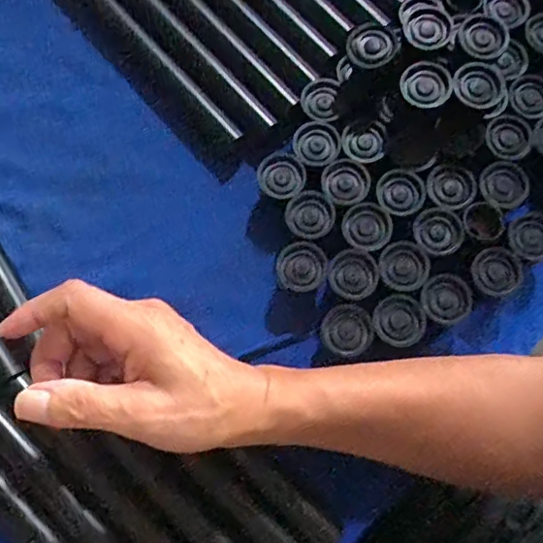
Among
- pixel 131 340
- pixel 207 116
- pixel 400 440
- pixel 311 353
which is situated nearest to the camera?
pixel 131 340

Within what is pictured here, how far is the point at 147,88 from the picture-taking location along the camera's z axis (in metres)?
0.435

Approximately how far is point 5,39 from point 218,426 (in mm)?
371

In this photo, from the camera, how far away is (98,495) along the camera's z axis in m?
0.356

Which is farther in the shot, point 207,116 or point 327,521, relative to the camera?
point 207,116

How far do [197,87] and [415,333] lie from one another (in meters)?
0.247

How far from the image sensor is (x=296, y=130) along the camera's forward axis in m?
0.399

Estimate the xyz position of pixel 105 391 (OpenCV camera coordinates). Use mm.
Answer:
(-84, 60, 274)

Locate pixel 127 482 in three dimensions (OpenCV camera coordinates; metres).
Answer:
(-0.095, 0.139, 0.358)

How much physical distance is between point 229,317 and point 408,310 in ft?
0.420

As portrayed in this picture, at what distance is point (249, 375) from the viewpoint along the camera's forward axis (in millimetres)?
314

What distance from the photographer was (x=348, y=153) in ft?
1.290

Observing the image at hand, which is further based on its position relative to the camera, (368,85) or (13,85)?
(13,85)

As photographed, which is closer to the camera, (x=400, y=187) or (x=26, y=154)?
(x=400, y=187)

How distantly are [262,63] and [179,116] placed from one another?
7.6 cm

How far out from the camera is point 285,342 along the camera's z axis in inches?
15.10

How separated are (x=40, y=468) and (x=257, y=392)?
0.545 ft

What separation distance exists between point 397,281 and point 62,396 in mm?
224

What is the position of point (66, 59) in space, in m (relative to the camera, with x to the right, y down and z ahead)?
(-0.168, -0.174, 0.446)

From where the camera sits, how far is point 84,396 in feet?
0.882

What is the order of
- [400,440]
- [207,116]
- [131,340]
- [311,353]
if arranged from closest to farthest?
[131,340]
[400,440]
[311,353]
[207,116]

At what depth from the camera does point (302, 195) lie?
389 mm

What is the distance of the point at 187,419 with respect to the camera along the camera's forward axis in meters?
0.282
